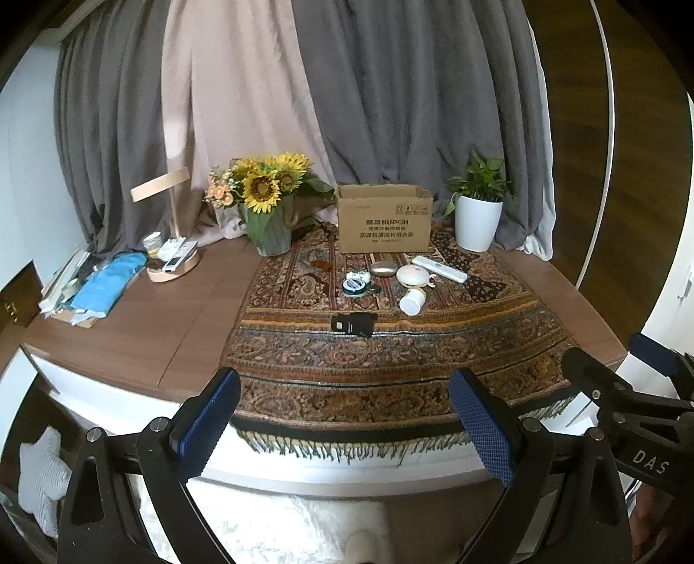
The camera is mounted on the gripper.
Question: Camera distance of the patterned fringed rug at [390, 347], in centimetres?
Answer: Roughly 41.1 centimetres.

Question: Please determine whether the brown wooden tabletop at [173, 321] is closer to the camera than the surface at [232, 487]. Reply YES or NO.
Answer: YES.

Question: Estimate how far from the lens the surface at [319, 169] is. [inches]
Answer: About 28.4 inches from the camera.

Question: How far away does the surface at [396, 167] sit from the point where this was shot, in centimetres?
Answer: Around 71.3 centimetres.

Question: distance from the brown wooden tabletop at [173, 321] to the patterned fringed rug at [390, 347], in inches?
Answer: Close to 17.7 inches.

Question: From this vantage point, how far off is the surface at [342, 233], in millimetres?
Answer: Looks like 642 millimetres.

